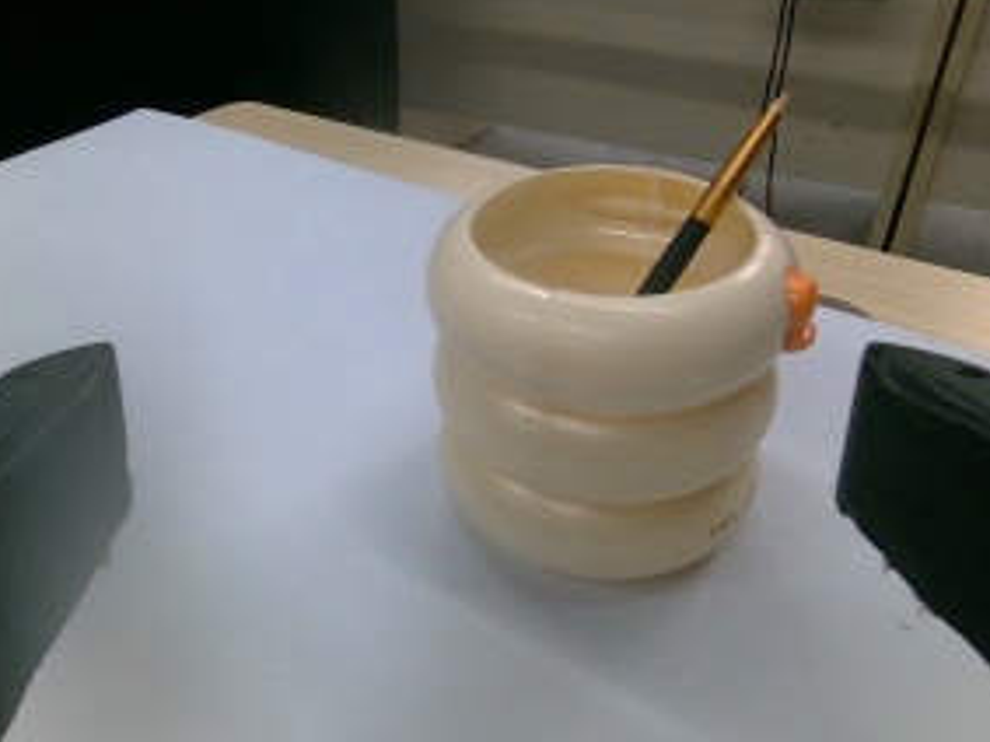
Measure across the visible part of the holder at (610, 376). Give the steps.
Actual size ~ 12.6 cm
Edge pixels: (622, 169), (622, 579)
Size in pixels = 579 - 169 = 410 px
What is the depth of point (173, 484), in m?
0.278
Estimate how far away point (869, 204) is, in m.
1.376
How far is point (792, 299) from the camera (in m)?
0.190
